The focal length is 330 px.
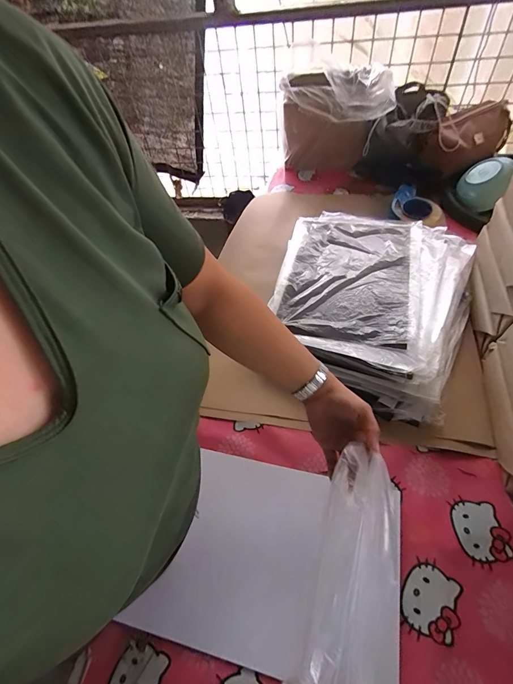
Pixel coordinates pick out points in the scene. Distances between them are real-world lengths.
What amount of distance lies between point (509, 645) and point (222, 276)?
0.576 meters

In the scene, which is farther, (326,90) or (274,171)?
(274,171)

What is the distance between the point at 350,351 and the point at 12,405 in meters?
0.519

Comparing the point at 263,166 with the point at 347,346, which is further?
the point at 263,166

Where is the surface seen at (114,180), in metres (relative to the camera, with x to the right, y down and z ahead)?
(-0.098, -0.111, 0.229)

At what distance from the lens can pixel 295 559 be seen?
0.503m

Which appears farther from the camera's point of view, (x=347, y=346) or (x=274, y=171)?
(x=274, y=171)

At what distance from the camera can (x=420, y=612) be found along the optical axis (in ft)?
1.418

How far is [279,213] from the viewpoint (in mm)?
992

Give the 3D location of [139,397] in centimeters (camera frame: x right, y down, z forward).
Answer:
(-7.9, 3.7, 22.2)

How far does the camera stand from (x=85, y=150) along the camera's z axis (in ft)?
0.687

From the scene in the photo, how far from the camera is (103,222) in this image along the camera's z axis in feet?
0.710

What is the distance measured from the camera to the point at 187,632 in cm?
44.1

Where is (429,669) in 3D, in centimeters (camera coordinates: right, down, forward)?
(20.8, 39.4, 40.0)

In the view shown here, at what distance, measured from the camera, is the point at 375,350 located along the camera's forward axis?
1.973ft

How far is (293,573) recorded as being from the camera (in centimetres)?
49.2

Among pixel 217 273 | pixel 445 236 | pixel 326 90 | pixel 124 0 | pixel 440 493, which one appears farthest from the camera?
pixel 124 0

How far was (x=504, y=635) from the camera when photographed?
0.416 m

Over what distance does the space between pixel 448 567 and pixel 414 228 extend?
0.677 m

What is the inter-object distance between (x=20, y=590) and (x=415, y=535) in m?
0.497

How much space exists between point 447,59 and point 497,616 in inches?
48.69

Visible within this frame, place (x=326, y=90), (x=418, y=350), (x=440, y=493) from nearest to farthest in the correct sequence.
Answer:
(x=440, y=493) → (x=418, y=350) → (x=326, y=90)

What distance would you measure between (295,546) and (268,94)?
1.206 meters
